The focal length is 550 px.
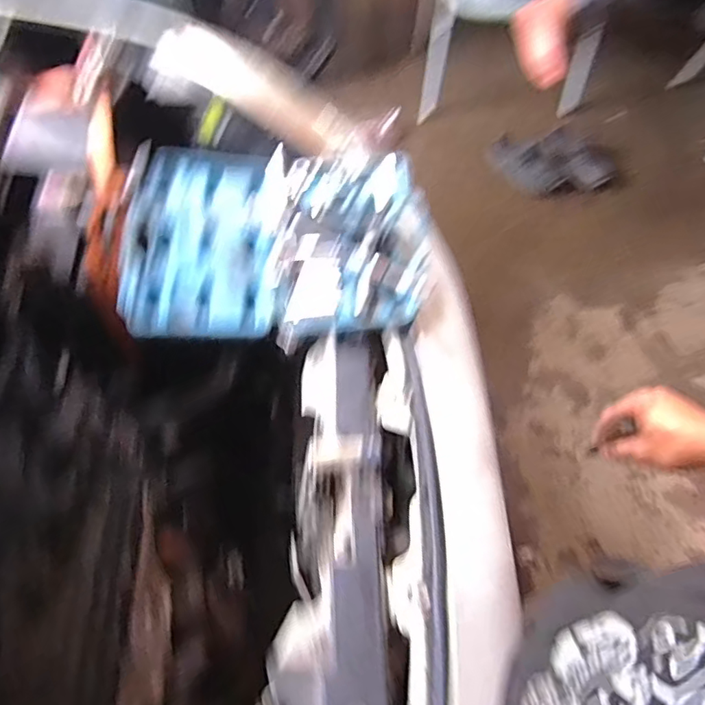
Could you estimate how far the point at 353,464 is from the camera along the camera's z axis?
0.636m

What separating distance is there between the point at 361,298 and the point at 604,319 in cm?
117.2

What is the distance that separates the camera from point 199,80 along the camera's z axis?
841 mm

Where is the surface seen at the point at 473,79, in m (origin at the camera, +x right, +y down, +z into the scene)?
(0.399, -0.900, 1.802)

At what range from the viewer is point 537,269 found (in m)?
1.806

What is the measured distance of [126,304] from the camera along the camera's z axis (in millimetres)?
670

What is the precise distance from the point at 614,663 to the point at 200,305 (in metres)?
0.563

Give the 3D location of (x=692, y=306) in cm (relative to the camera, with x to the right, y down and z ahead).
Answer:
(98.1, -13.4, 159.5)

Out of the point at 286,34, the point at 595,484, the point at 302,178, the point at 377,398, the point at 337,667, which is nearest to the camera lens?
the point at 337,667

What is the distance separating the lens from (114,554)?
63.9cm

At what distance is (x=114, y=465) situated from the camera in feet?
2.141

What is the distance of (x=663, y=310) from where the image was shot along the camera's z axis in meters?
1.600

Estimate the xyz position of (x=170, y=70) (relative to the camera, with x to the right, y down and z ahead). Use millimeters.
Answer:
(-282, -437, 839)

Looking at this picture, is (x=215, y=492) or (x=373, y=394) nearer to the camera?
(x=373, y=394)

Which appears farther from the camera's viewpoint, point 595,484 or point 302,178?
point 595,484

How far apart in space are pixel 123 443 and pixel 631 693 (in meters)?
0.565

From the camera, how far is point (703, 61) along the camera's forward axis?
6.559 feet

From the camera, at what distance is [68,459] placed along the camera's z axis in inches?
25.38

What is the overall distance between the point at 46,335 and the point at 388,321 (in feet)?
1.882

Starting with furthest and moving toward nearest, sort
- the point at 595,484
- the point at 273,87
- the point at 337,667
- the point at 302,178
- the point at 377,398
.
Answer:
the point at 595,484 → the point at 273,87 → the point at 302,178 → the point at 377,398 → the point at 337,667

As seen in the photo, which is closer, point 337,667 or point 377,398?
point 337,667

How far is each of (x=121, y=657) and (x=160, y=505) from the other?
0.181 m

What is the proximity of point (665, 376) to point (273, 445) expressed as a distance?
1210 mm
